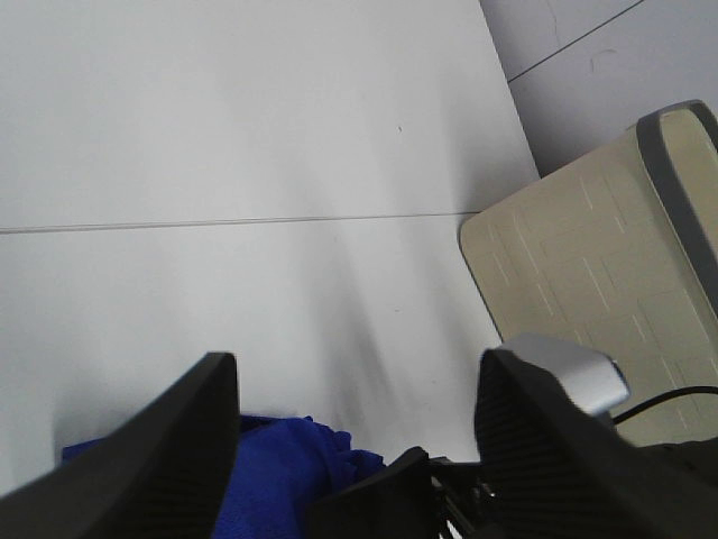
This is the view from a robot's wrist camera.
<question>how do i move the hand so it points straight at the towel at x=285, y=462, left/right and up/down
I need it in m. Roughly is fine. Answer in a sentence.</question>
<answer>In the plane perpendicular to the gripper's axis, the tool must move to align with the towel at x=285, y=462 by 0.04 m to the left and 0.15 m down.</answer>
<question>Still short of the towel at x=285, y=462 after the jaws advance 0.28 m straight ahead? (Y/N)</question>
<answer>N</answer>
